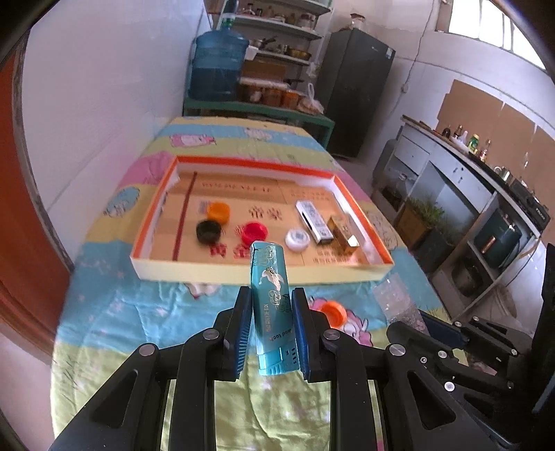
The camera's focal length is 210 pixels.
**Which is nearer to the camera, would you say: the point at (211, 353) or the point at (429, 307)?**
the point at (211, 353)

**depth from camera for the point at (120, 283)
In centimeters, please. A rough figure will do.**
around 18 centimeters

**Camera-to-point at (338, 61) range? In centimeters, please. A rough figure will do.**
around 146 centimeters

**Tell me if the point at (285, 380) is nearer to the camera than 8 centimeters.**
no

